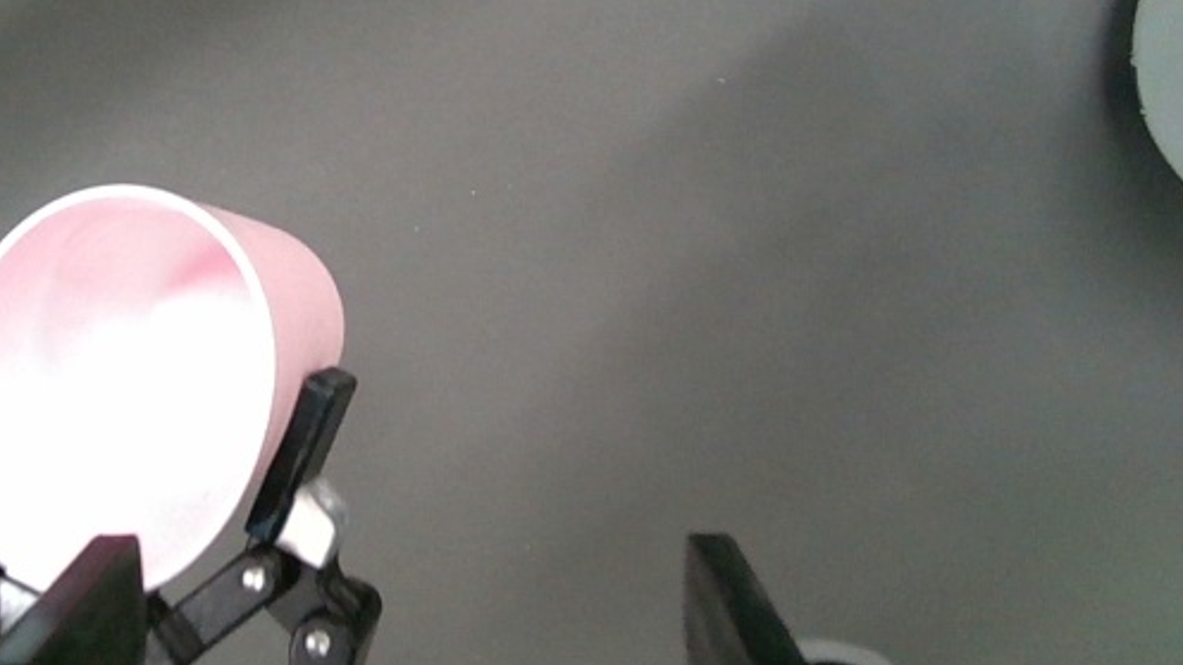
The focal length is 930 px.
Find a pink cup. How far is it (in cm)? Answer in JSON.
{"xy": [129, 351], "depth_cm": 23.5}
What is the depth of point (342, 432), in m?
0.61
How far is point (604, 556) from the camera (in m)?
0.61
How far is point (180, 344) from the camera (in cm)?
24.2
